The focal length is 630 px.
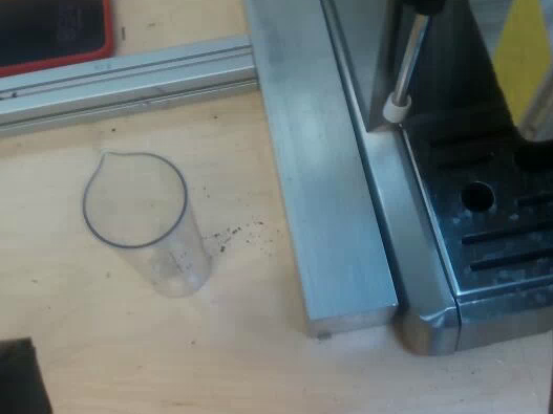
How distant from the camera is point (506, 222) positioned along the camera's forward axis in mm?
359

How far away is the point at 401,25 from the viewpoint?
1.005 feet

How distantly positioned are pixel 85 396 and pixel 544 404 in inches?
10.82

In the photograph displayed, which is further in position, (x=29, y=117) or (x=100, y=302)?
(x=29, y=117)

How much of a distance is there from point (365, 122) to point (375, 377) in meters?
0.156

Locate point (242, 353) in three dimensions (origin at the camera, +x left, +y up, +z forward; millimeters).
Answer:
(21, -92, 394)

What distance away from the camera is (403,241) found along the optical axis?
0.362m

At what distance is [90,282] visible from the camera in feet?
1.373

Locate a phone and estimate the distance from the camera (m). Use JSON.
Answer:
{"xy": [17, 26], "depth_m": 0.490}

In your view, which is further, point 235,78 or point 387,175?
point 235,78

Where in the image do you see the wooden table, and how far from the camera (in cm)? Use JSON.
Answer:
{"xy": [59, 320], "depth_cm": 40.9}

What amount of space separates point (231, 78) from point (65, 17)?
0.470ft

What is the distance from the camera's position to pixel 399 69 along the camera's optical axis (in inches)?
13.20

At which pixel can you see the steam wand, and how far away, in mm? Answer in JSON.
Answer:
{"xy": [405, 68], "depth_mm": 325}

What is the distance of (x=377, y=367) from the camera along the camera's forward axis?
386 mm

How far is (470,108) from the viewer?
38.8 centimetres

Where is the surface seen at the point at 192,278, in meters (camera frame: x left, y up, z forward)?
(0.051, -0.043, 0.383)

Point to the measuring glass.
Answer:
(143, 220)

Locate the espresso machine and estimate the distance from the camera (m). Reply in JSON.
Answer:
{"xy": [426, 309], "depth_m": 0.345}

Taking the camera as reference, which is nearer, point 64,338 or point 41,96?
point 64,338

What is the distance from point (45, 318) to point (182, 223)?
15.6cm

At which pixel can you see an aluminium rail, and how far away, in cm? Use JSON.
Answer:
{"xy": [90, 84], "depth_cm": 45.0}

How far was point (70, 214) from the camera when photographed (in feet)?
1.443
